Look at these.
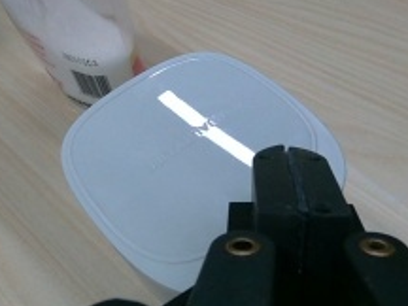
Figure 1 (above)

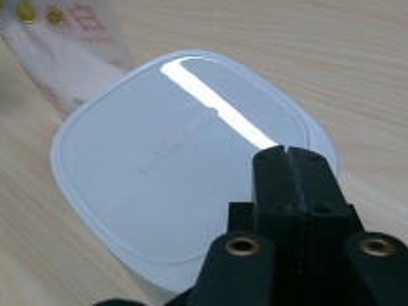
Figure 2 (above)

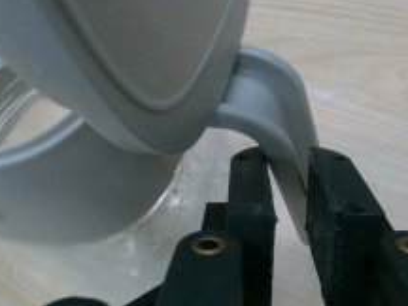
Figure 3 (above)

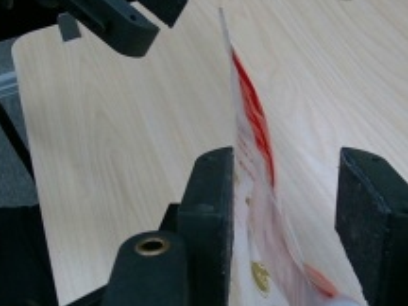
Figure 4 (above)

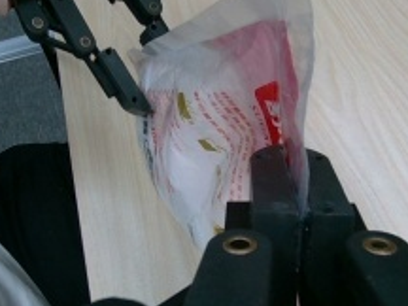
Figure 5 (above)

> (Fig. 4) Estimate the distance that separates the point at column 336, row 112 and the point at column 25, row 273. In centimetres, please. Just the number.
33
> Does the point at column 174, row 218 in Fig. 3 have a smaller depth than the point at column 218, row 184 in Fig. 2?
no
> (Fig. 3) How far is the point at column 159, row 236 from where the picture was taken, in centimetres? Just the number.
18
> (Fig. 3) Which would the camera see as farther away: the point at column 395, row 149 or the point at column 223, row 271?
point at column 395, row 149
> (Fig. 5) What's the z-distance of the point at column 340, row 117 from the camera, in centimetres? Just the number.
35
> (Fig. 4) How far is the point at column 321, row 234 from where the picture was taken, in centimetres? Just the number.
32
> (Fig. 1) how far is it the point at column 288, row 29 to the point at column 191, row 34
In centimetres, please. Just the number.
8
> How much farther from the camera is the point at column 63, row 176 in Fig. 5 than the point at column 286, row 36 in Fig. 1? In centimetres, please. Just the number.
11
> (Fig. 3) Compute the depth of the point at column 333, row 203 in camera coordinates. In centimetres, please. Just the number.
8
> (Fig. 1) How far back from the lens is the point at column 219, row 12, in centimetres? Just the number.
37
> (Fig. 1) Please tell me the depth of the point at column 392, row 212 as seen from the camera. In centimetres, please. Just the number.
23
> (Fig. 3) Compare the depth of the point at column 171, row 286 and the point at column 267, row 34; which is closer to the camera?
point at column 171, row 286
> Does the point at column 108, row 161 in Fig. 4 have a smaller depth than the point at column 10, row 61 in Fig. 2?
yes
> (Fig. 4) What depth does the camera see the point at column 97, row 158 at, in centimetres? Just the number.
38
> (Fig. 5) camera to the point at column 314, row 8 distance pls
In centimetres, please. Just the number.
42
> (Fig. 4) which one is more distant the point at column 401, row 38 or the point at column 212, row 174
point at column 401, row 38
